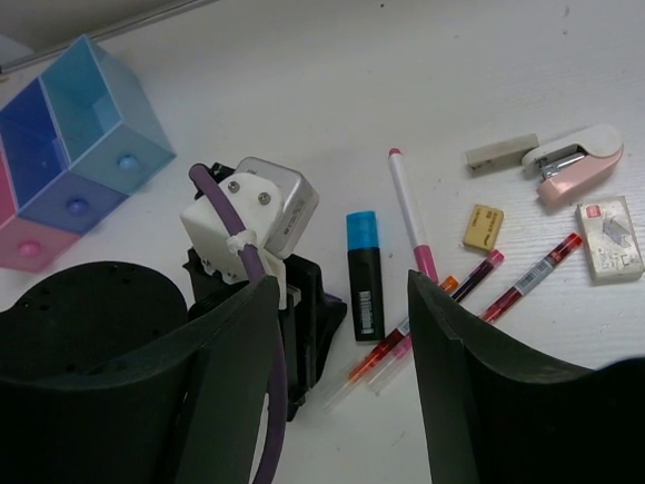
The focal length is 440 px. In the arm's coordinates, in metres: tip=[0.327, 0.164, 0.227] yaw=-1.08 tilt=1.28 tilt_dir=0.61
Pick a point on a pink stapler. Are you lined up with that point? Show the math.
Pink stapler: pixel (579, 160)
Spot straight below the gripper: (451, 346)
Error right in the image ≈ 0.107 m
Error up in the image ≈ 0.120 m
Image right, in the arm's axes = (cos(yaw), sin(yaw)) = (cos(-1.08), sin(-1.08)) = (0.471, -0.882)
Image up, in the arm's axes = (-sin(yaw), cos(yaw)) = (0.882, 0.471)
Move = error right × image right + error up × image up = 0.107 × (0.471, -0.882) + 0.120 × (0.882, 0.471) = (0.156, -0.038) m
New position = tip + move = (0.327, 0.164) + (0.156, -0.038) = (0.483, 0.126) m
Distance to move = √(0.156² + (-0.038)²) = 0.161 m
Lined up (within 0.02 m)? 0.161 ≥ 0.02, so no
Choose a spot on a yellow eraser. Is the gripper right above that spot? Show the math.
Yellow eraser: pixel (485, 221)
Spot straight below the gripper: (451, 346)
Error right in the image ≈ 0.036 m
Error up in the image ≈ 0.088 m
Image right, in the arm's axes = (cos(yaw), sin(yaw)) = (cos(-1.08), sin(-1.08)) = (0.471, -0.882)
Image up, in the arm's axes = (-sin(yaw), cos(yaw)) = (0.882, 0.471)
Move = error right × image right + error up × image up = 0.036 × (0.471, -0.882) + 0.088 × (0.882, 0.471) = (0.095, 0.010) m
New position = tip + move = (0.327, 0.164) + (0.095, 0.010) = (0.422, 0.174) m
Distance to move = √(0.095² + 0.010²) = 0.096 m
Lined up (within 0.02 m)? 0.096 ≥ 0.02, so no
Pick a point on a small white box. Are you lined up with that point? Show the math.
Small white box: pixel (604, 219)
Spot straight below the gripper: (451, 346)
Error right in the image ≈ 0.116 m
Error up in the image ≈ 0.076 m
Image right, in the arm's axes = (cos(yaw), sin(yaw)) = (cos(-1.08), sin(-1.08)) = (0.471, -0.882)
Image up, in the arm's axes = (-sin(yaw), cos(yaw)) = (0.882, 0.471)
Move = error right × image right + error up × image up = 0.116 × (0.471, -0.882) + 0.076 × (0.882, 0.471) = (0.122, -0.067) m
New position = tip + move = (0.327, 0.164) + (0.122, -0.067) = (0.449, 0.097) m
Distance to move = √(0.122² + (-0.067)²) = 0.139 m
Lined up (within 0.02 m)? 0.139 ≥ 0.02, so no
